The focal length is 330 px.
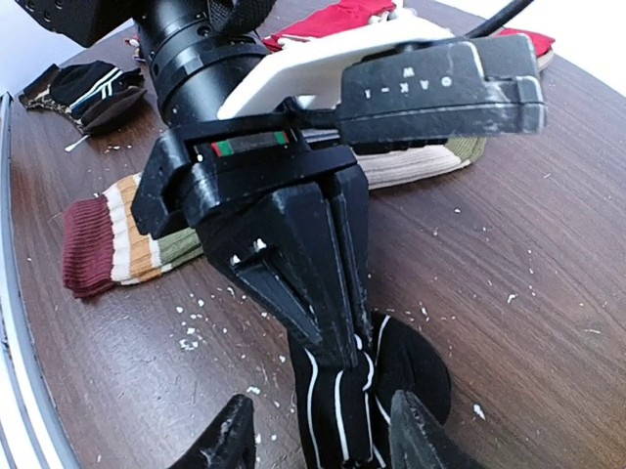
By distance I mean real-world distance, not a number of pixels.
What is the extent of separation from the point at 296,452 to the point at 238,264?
91 mm

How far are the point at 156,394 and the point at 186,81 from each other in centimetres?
14.9

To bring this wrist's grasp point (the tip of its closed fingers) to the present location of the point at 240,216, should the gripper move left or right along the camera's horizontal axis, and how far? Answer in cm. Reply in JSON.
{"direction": "left", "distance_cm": 2.9}

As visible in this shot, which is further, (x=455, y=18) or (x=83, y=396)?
(x=455, y=18)

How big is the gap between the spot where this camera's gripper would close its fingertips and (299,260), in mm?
50

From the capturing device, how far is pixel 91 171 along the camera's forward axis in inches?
9.49

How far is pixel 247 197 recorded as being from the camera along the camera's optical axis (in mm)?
98

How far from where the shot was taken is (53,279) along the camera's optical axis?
0.181 m

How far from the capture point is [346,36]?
0.236 ft

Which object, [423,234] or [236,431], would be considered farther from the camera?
[423,234]

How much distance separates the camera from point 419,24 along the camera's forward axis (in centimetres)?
6.1

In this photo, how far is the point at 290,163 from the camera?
0.108 meters

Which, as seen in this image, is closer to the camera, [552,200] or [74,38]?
[74,38]

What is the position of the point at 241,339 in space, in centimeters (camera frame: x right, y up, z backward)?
(-3.9, -5.5, -16.1)

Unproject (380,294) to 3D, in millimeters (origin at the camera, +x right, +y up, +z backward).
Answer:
(33, -33, -174)

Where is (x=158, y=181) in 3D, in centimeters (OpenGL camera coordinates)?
(-4.9, 1.6, -9.4)

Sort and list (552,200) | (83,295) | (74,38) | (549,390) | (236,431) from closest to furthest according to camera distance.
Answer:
(236,431)
(74,38)
(549,390)
(83,295)
(552,200)

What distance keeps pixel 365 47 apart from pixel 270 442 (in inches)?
6.20

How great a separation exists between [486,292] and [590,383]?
8.9 centimetres

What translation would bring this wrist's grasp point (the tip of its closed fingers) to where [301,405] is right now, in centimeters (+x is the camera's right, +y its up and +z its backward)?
(-0.8, -1.8, -3.5)

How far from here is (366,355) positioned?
0.131 metres

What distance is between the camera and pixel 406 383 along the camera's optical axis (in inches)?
5.17

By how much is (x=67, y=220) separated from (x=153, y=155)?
15.5 cm

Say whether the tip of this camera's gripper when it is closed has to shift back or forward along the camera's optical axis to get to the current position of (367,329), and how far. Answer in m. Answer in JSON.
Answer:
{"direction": "forward", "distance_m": 0.041}

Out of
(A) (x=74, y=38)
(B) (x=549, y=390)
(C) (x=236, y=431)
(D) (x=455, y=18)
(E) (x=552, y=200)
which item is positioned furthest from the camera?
(D) (x=455, y=18)

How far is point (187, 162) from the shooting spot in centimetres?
8.7

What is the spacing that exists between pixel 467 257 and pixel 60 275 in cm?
27.0
